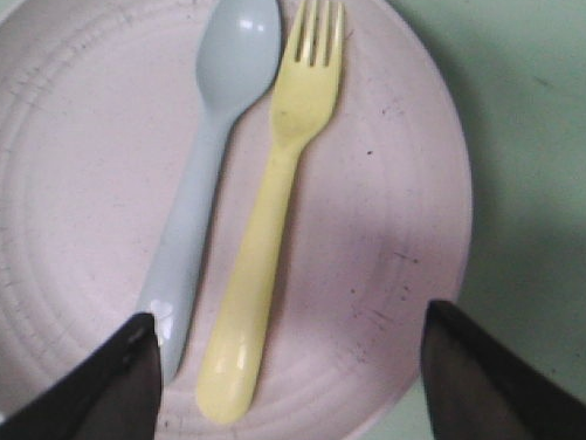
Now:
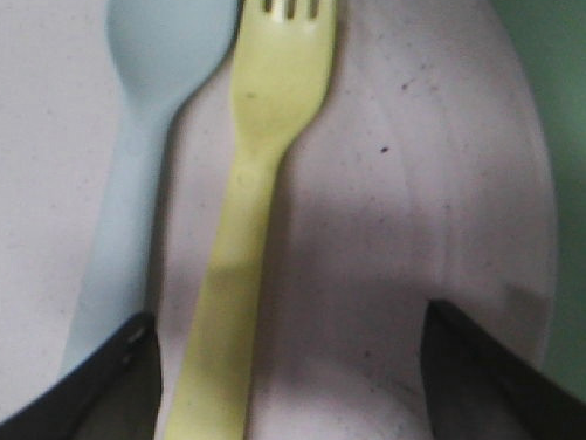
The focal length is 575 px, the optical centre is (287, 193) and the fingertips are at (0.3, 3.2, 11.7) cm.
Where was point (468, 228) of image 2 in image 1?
[421, 206]
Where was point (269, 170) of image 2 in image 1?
[292, 160]
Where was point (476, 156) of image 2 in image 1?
[427, 157]
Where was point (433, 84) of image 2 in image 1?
[401, 110]
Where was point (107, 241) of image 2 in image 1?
[181, 205]
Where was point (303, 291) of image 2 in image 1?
[310, 245]
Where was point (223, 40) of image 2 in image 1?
[269, 77]
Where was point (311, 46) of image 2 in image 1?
[324, 83]
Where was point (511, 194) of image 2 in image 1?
[448, 183]
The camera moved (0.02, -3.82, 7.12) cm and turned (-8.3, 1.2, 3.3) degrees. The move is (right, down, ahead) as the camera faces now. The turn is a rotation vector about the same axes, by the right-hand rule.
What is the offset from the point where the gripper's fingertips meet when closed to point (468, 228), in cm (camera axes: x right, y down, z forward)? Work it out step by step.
Same point in image 1: (421, 206)
Lens distortion: small
With the camera's turn undone = (421, 206) rotated by (8.3, -1.2, -3.3) degrees = (408, 115)
Disparity in y = 115 - 228 = -113 px
Pixels from centre = 115 - 193 = -78 px
Depth = (focal length * move down - pixels from centre * move ahead) / disparity = (575 * (-3.82) - (-78) * 7.12) / (-113) = (-2196.5 - (-555.36)) / (-113) = -1641.14 / (-113) = 14.5 cm
Right of the camera = (x - centre x) * depth / focal length = (468 - 287) * 14.5 / 575 = 4.6 cm
Down from the camera = (y - centre y) * depth / focal length = (228 - 193) * 14.5 / 575 = 0.9 cm
Offset = (right, down, depth) - fingertips = (4.6, 0.9, 14.5) - (0.3, 3.2, 11.7) = (4.3, -2.3, 2.8) cm
Would closing now pinch that exact spot? no
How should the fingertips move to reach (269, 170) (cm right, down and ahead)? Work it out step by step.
Same point in image 1: (292, 160)
Lens distortion: small
With the camera's turn undone = (292, 160) rotated by (8.3, -1.2, -3.3) degrees = (276, 75)
Disparity in y = 75 - 170 = -95 px
Pixels from centre = 75 - 193 = -118 px
Depth = (focal length * move down - pixels from centre * move ahead) / disparity = (575 * (-3.82) - (-118) * 7.12) / (-95) = (-2196.5 - (-840.16)) / (-95) = -1356.34 / (-95) = 14.3 cm
Right of the camera = (x - centre x) * depth / focal length = (269 - 287) * 14.3 / 575 = -0.4 cm
Down from the camera = (y - centre y) * depth / focal length = (170 - 193) * 14.3 / 575 = -0.6 cm
Offset = (right, down, depth) - fingertips = (-0.4, -0.6, 14.3) - (0.3, 3.2, 11.7) = (-0.7, -3.8, 2.6) cm
Would closing now pinch that exact spot? no
